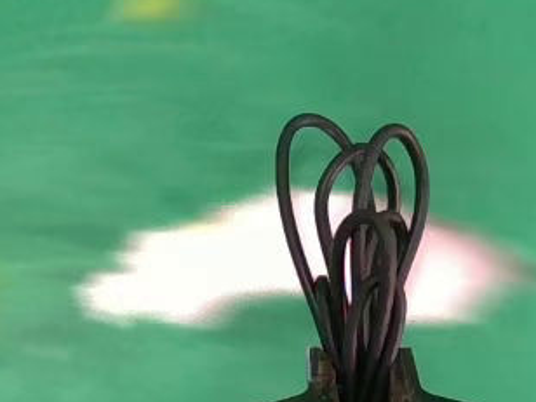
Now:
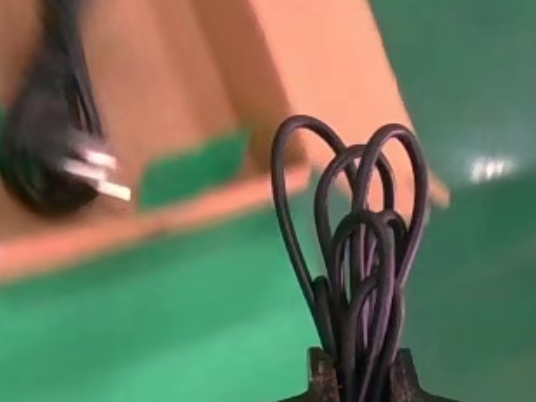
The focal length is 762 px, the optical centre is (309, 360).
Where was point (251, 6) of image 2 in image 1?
out of view
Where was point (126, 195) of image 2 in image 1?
out of view
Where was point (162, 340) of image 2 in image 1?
out of view
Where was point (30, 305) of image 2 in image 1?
out of view
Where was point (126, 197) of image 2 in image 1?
out of view
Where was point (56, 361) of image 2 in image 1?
out of view
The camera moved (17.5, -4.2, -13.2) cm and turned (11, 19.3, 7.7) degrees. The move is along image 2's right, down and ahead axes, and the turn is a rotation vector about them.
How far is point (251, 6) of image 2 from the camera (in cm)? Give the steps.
Match in image 1: out of view, so can't triangulate
Depth by eye ≈ 42.7 cm
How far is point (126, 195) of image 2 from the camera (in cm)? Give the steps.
Match in image 1: out of view, so can't triangulate
Depth by eye ≈ 41.2 cm
